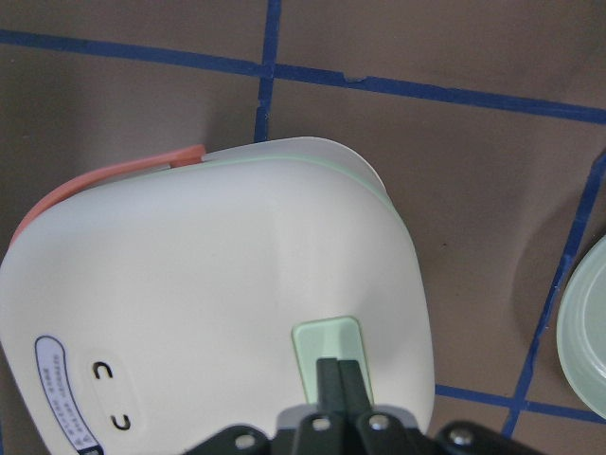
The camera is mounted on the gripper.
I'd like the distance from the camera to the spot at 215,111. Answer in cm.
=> 32.8 cm
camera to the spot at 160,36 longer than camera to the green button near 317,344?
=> yes
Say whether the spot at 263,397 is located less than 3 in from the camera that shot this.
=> no
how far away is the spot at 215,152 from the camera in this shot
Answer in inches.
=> 13.3 in
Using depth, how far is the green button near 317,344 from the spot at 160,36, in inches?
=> 10.3 in
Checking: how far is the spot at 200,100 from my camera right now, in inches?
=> 12.9 in
